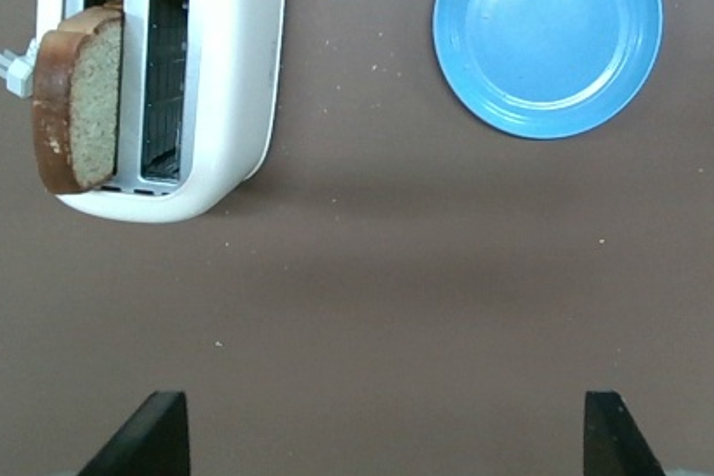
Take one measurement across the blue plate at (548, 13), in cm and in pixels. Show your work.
Physical span ≈ 19.7 cm
Edge pixels: (433, 22), (661, 22)
Span in pixels = 661 − 433 = 228 px
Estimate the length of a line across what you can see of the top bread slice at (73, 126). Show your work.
Physical span ≈ 10.8 cm
Edge pixels: (70, 194), (80, 12)
Span in pixels = √((80 − 70)² + (194 − 12)²) = 182 px
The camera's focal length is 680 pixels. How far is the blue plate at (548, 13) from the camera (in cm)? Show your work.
Distance = focal length × physical span ÷ span in pixels = 680 × 19.7 ÷ 228 = 58.8 cm
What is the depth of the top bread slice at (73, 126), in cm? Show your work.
Distance = focal length × physical span ÷ span in pixels = 680 × 10.8 ÷ 182 = 40.4 cm
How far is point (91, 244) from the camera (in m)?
0.625
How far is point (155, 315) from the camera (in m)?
0.642
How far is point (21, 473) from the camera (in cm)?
66.7
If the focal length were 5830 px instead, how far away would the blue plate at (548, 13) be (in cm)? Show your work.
Distance = focal length × physical span ÷ span in pixels = 5830 × 19.7 ÷ 228 = 503.7 cm
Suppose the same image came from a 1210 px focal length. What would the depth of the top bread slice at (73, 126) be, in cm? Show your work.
Distance = focal length × physical span ÷ span in pixels = 1210 × 10.8 ÷ 182 = 71.8 cm
